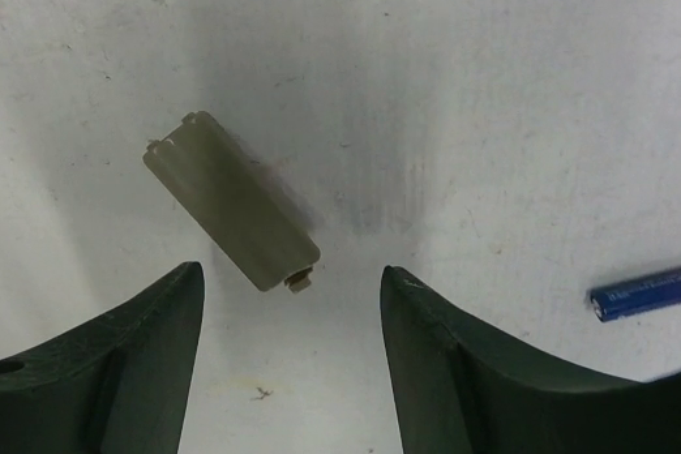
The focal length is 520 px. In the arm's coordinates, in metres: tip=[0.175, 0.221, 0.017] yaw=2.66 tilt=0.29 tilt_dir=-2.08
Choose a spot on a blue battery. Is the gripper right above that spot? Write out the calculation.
Blue battery: at (655, 288)
Spot straight below the gripper: (290, 265)
Gap right in the picture: about 0.119 m
Gap up in the picture: about -0.012 m
Picture right, in the arm's axes = (cos(yaw), sin(yaw)) = (cos(2.66), sin(2.66)) = (-0.886, 0.463)
Picture up, in the arm's axes = (-sin(yaw), cos(yaw)) = (-0.463, -0.886)
Move = gap right * picture right + gap up * picture up = 0.119 * (-0.886, 0.463) + (-0.012) * (-0.463, -0.886) = (-0.100, 0.066) m
Target = tip + move = (0.175, 0.221) + (-0.100, 0.066) = (0.075, 0.287) m
Distance to move = sqrt((-0.100)^2 + 0.066^2) = 0.120 m
Lined up (within 0.02 m)? 0.120 >= 0.02, so no
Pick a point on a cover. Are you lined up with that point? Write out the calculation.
Cover: at (232, 218)
Spot straight below the gripper: (290, 265)
Gap right in the picture: about -0.016 m
Gap up in the picture: about 0.015 m
Picture right, in the arm's axes = (cos(yaw), sin(yaw)) = (cos(2.66), sin(2.66)) = (-0.886, 0.463)
Picture up, in the arm's axes = (-sin(yaw), cos(yaw)) = (-0.463, -0.886)
Move = gap right * picture right + gap up * picture up = -0.016 * (-0.886, 0.463) + 0.015 * (-0.463, -0.886) = (0.007, -0.021) m
Target = tip + move = (0.175, 0.221) + (0.007, -0.021) = (0.182, 0.200) m
Distance to move = sqrt(0.007^2 + (-0.021)^2) = 0.022 m
Lined up (within 0.02 m)? 0.022 >= 0.02, so no
